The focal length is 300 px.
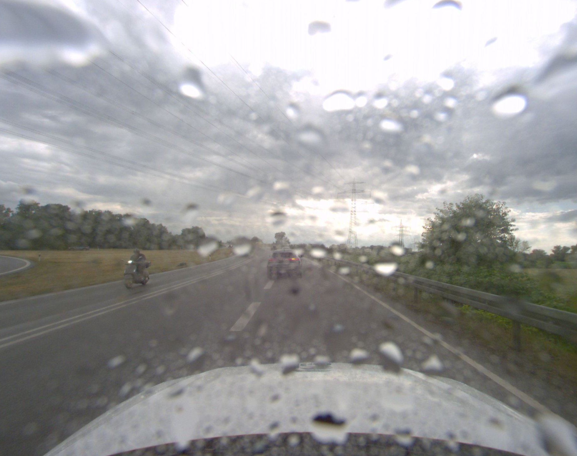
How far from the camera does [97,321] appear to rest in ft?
22.8

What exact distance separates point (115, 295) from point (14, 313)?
2951mm

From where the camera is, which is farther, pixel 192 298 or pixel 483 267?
pixel 483 267

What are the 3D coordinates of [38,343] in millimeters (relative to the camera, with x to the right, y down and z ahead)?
(-4432, 2038, 5511)

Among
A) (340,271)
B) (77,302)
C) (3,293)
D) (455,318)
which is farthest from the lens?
(340,271)

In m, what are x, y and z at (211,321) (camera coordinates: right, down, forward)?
(-1.65, 2.02, 6.59)

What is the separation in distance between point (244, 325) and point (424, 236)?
12.7 m

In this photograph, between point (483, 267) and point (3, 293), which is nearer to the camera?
point (483, 267)

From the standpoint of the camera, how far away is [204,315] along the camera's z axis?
7.26 m

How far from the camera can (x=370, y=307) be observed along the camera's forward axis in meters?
7.55

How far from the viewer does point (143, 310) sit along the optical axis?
26.4 ft

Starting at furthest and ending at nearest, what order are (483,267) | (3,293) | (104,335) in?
1. (3,293)
2. (483,267)
3. (104,335)

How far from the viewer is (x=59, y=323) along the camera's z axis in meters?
6.86

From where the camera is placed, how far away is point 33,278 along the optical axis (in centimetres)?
1977

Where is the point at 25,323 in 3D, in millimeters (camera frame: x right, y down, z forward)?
(-5852, 2144, 6980)

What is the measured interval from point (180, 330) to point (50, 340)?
2.27m

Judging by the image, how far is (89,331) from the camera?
6.12m

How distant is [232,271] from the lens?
2199 centimetres

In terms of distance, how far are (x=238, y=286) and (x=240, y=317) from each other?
6.20m

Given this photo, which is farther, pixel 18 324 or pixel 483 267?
pixel 483 267

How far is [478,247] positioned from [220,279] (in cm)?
1278

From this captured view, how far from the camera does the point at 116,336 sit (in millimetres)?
5478

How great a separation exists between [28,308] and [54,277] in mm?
13906
